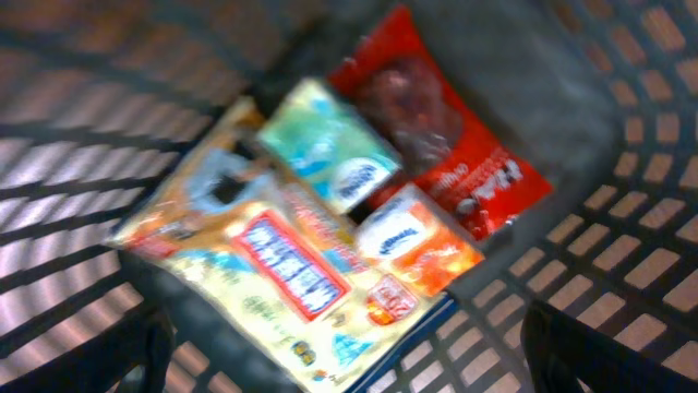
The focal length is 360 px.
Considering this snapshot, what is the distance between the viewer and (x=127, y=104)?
0.166m

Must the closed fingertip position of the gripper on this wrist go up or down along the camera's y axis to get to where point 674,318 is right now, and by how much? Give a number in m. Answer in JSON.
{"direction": "down", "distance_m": 0.023}

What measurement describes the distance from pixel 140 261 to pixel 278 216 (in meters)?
0.129

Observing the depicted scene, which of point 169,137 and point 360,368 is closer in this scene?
point 169,137

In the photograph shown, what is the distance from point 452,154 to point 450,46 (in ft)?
0.285

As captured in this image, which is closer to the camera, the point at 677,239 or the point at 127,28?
the point at 127,28

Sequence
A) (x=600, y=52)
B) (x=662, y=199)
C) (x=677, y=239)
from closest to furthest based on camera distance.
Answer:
(x=677, y=239) < (x=662, y=199) < (x=600, y=52)

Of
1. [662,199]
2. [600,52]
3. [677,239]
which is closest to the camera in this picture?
[677,239]

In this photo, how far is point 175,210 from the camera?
234 mm

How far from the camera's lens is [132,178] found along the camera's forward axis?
23.0cm

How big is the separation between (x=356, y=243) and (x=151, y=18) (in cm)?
16.2

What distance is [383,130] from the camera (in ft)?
0.780

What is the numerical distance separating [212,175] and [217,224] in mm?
33

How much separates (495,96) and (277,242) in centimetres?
19.5

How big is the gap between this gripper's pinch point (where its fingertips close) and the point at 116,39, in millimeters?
130

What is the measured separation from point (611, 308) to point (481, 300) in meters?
0.090

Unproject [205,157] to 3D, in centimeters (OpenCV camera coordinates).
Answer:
(-9.5, -2.6, 23.2)

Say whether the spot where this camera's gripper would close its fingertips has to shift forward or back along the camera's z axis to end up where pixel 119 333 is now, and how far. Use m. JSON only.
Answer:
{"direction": "back", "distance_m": 0.020}

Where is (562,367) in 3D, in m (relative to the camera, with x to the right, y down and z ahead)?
(0.047, 0.038, 0.078)

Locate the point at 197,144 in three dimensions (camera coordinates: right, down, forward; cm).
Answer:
(-10.4, -3.6, 24.0)

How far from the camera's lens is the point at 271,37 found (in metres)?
0.217

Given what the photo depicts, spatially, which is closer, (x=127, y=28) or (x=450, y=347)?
(x=127, y=28)

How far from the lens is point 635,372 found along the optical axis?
0.063 m

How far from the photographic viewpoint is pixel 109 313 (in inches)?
9.41

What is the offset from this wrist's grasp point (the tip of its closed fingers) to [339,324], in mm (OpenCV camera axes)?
(-7, 57, 157)

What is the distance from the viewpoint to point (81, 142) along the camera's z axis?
0.537 feet

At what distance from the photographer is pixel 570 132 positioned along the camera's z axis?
273 mm
